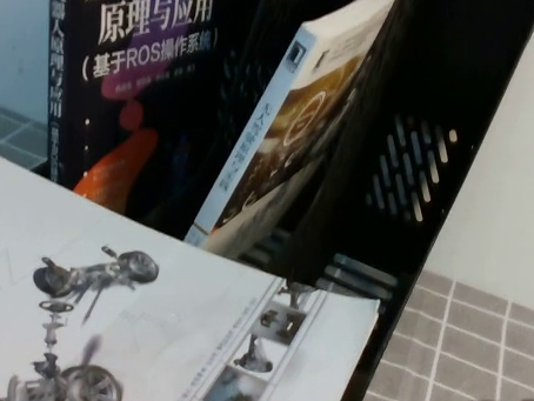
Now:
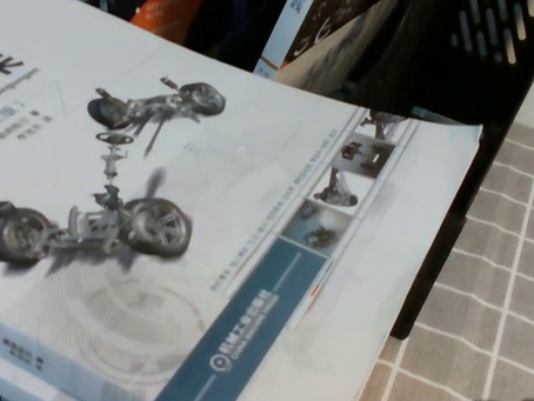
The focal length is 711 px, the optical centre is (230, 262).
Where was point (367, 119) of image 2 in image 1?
[283, 288]
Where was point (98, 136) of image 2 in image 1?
[41, 305]
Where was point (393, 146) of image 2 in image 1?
[305, 315]
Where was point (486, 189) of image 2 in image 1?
[399, 334]
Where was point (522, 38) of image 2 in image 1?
[427, 200]
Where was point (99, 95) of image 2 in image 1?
[44, 264]
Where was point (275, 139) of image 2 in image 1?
[202, 306]
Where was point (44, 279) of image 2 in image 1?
out of view
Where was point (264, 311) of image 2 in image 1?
out of view
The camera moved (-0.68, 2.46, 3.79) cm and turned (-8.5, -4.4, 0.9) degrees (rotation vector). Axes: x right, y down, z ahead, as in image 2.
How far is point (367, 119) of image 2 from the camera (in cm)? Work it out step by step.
Same point in image 1: (283, 288)
Lens distortion: small
Corrected for the turn = (283, 288) rotated by (8.5, 4.4, -0.9) degrees = (338, 181)
Shift in y = 181 − 119 = 62 px
Pixels from centre = 181 − 262 = -81 px
Depth = (focal length × move down − pixels from centre × move ahead) ÷ shift = (711 × 2.46 − (-81) × 3.79) ÷ 62 = (1749.06 − (-306.99)) ÷ 62 = 2056.05 ÷ 62 = 33.2 cm
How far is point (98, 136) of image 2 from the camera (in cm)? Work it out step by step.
Same point in image 1: (41, 305)
Lens distortion: small
Corrected for the turn = (41, 305) rotated by (8.5, 4.4, -0.9) degrees = (98, 202)
Shift in y = 202 − 136 = 66 px
Pixels from centre = 202 − 262 = -60 px
Depth = (focal length × move down − pixels from centre × move ahead) ÷ shift = (711 × 2.46 − (-60) × 3.79) ÷ 66 = (1749.06 − (-227.4)) ÷ 66 = 1976.46 ÷ 66 = 29.9 cm
